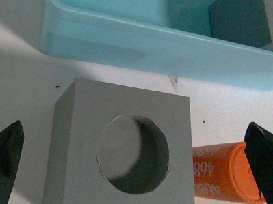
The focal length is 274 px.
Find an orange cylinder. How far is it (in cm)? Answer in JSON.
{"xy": [225, 174], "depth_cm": 20.0}
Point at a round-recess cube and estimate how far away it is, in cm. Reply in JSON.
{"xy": [122, 164], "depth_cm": 18.1}
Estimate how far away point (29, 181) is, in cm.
22.2
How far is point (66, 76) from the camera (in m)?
0.26
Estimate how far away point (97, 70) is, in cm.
27.7
